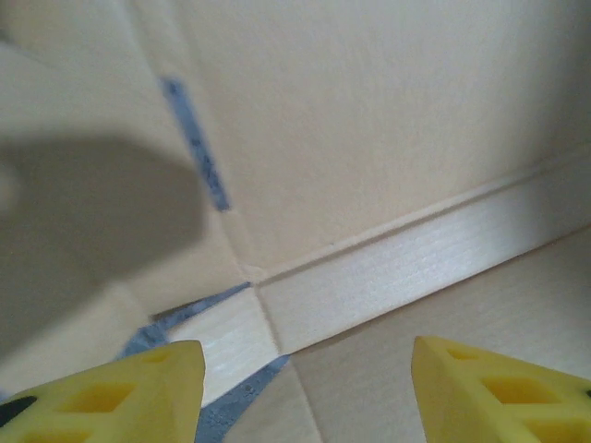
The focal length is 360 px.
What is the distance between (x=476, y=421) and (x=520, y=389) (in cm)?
1.7

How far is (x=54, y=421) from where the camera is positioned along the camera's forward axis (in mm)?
58

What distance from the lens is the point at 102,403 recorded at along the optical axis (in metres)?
0.07

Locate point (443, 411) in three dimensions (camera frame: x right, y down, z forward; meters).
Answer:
(0.030, 0.039, 0.074)

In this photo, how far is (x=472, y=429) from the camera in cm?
6.2

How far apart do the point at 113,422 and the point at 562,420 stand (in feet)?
0.23

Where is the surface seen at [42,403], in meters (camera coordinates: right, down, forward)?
(-0.045, 0.032, 0.062)

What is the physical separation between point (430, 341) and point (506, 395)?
18 millimetres

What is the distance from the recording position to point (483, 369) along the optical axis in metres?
0.07

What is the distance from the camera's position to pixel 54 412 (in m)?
0.06

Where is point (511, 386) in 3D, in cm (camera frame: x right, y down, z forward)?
(4.1, 3.2, 7.0)

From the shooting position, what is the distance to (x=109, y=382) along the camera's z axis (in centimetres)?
7.1

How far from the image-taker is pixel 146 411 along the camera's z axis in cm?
6.3

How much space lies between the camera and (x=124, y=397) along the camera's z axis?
69 mm

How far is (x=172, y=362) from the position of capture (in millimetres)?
77
